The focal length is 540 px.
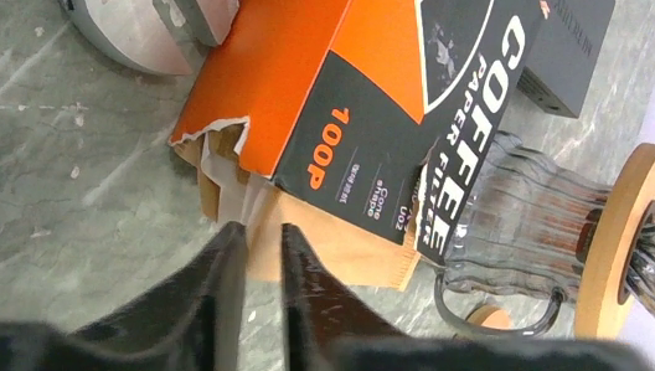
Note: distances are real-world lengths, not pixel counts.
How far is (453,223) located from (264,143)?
130 millimetres

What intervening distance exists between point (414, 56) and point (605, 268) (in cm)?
16.2

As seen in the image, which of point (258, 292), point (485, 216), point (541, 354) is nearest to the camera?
point (541, 354)

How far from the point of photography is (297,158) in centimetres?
15.1

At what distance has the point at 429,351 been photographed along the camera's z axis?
34mm

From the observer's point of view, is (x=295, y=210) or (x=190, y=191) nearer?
(x=295, y=210)

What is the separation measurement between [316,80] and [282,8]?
0.095 feet

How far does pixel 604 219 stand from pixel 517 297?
0.966 feet

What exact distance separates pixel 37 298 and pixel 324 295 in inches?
4.35

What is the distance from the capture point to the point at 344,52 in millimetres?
154

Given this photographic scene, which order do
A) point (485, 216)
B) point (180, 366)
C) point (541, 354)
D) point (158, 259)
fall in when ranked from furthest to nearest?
point (485, 216) > point (158, 259) > point (180, 366) > point (541, 354)

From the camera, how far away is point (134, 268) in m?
0.18

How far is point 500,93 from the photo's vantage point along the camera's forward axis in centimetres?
24.8

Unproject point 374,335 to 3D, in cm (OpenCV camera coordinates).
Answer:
(0.6, 2.0, 7.3)

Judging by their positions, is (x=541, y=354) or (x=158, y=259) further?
(x=158, y=259)

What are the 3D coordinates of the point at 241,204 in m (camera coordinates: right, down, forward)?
(-0.027, 0.006, 0.164)

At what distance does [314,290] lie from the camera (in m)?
0.10

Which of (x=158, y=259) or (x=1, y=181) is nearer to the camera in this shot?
(x=1, y=181)

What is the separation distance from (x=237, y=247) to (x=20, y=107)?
74mm

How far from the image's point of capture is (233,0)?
0.17 m

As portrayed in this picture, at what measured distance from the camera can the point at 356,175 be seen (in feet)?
0.56

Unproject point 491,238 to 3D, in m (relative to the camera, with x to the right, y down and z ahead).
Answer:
(0.094, 0.031, 0.320)

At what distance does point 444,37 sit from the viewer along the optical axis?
188 millimetres
